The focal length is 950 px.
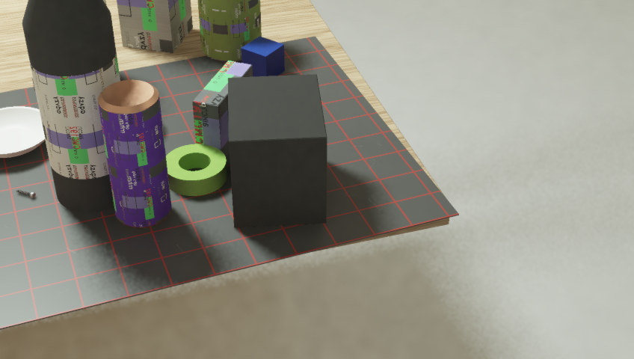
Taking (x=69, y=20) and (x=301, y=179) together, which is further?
(x=301, y=179)

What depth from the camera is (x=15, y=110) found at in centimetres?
102.7

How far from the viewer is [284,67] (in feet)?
3.698

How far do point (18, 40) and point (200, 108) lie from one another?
37.0 cm

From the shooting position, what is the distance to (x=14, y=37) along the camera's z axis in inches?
47.25

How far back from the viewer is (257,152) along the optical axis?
33.25 inches

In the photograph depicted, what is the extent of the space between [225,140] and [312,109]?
134 millimetres

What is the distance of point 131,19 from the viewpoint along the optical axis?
1153mm

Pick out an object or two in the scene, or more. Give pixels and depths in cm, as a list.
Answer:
- block (264, 57): 108.7 cm
- can (135, 152): 83.8 cm

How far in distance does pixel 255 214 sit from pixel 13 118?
320 millimetres

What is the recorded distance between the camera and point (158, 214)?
2.911ft

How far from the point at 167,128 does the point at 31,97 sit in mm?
174

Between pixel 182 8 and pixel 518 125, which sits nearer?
pixel 182 8

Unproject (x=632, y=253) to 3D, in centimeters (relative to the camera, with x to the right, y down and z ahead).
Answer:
(61.7, 14.6, 186.8)

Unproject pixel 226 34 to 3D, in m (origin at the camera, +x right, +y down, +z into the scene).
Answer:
(-0.106, -0.171, 1.119)

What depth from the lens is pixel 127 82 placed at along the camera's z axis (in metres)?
0.846

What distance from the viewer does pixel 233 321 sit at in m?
1.716
